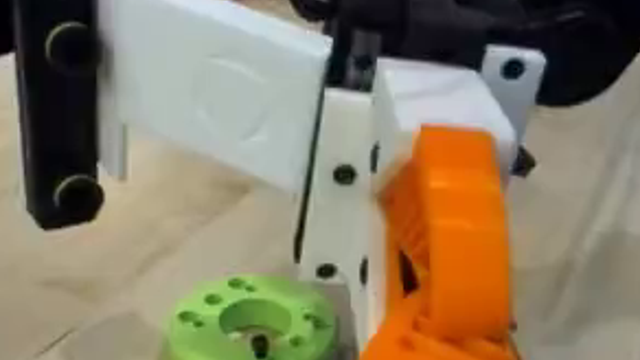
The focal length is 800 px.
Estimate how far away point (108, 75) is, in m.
0.302
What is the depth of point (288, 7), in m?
0.908
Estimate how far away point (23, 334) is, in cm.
41.9
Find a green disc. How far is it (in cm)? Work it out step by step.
Pixel: (250, 332)
Edge pixels: (167, 339), (336, 339)
Span in the image = 336 − 167 = 169 px
Physical span ≈ 8.4 cm
Depth = focal length × physical span / span in the image = 800 × 8.4 / 169 = 39.8 cm
